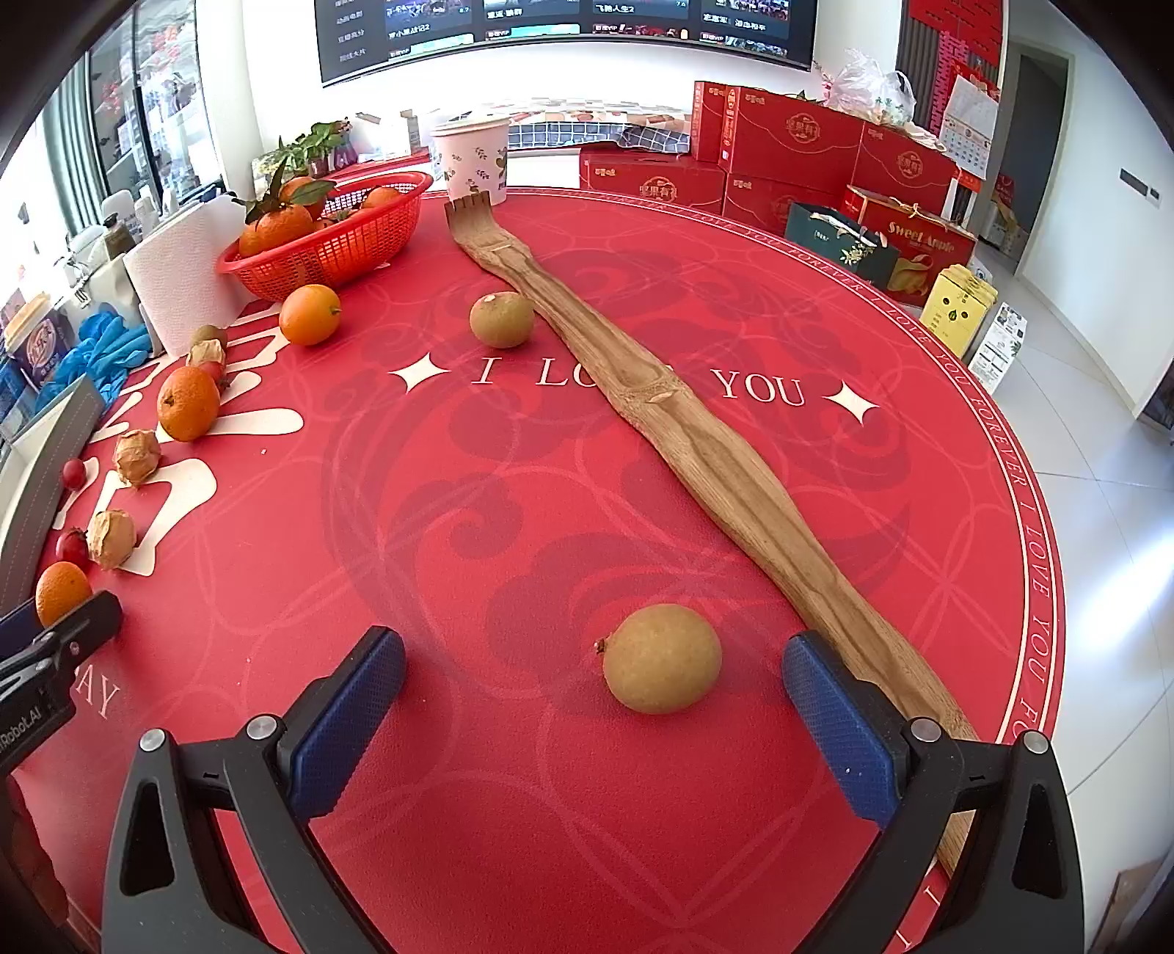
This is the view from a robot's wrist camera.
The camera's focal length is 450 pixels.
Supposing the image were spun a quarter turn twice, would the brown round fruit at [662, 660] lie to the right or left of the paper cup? left
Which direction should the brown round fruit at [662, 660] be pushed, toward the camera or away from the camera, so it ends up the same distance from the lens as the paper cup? away from the camera
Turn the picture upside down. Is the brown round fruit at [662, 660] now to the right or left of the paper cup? left
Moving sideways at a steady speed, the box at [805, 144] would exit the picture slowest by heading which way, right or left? left
